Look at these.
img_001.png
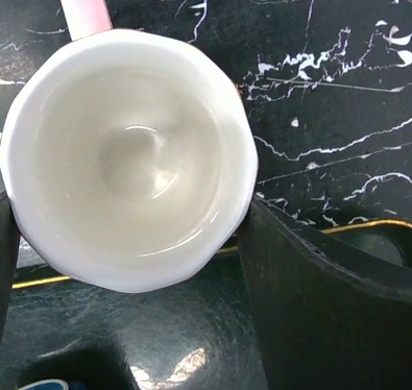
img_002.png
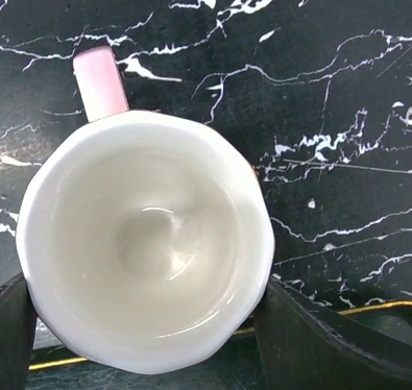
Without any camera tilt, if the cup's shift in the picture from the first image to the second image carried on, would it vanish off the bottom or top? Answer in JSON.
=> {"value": "bottom"}
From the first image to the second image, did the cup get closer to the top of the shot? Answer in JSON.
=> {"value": "no"}
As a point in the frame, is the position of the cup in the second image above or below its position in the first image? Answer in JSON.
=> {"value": "below"}
